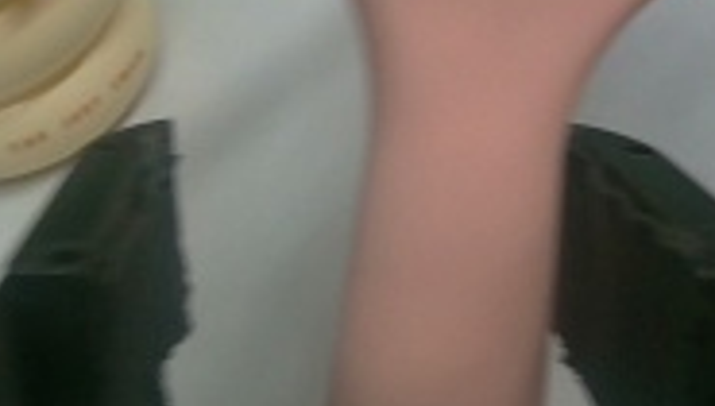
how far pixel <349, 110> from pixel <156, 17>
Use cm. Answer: Best guess: 7.8 cm.
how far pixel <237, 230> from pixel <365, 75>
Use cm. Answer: Best guess: 7.0 cm.
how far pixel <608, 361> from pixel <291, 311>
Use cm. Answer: Best guess: 14.6 cm.
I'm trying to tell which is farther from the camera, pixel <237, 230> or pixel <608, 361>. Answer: Farther: pixel <237, 230>
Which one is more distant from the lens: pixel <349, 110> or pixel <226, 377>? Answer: Pixel <349, 110> is farther.
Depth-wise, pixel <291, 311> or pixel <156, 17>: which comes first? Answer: Pixel <291, 311> sits closer.
